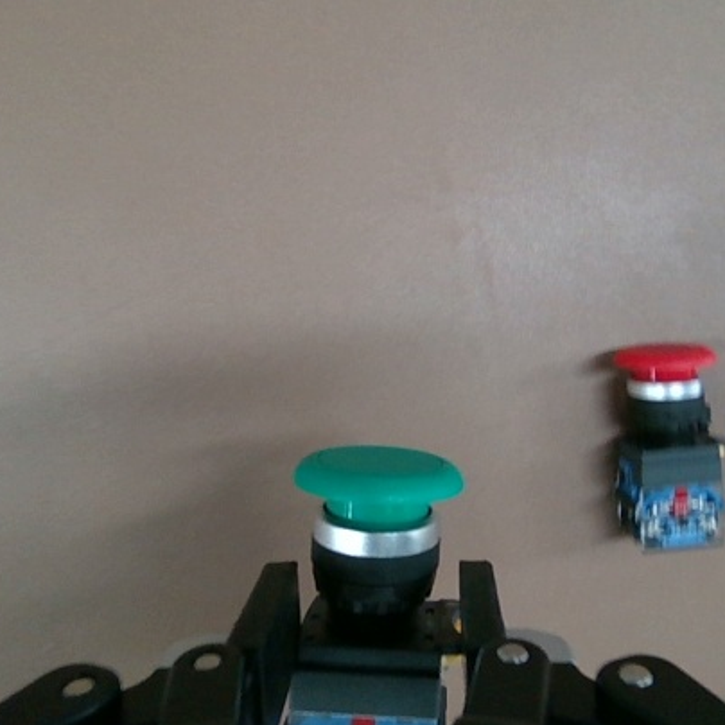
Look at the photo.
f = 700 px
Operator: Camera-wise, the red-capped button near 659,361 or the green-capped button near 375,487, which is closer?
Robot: The green-capped button is nearer.
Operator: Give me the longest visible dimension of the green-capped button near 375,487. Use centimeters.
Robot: About 3.6 cm, I think.
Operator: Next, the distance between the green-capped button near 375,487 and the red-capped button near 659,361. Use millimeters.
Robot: Straight line: 153 mm.
